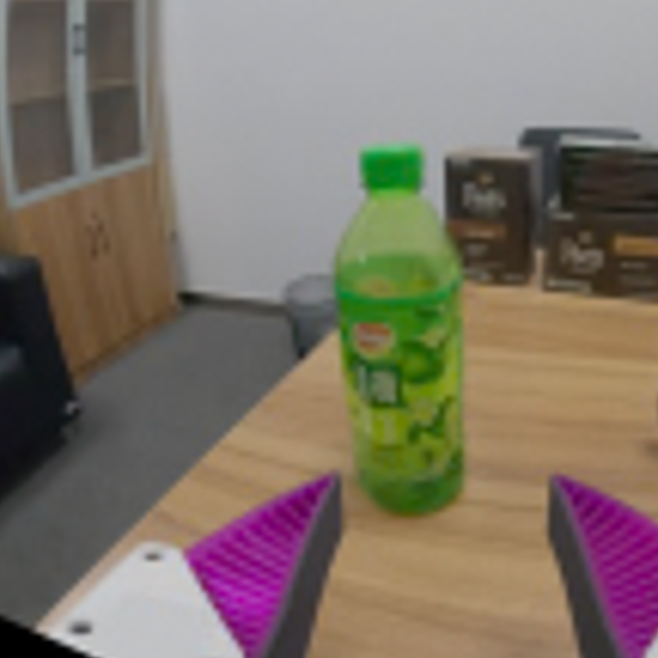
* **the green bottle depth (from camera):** 239 mm
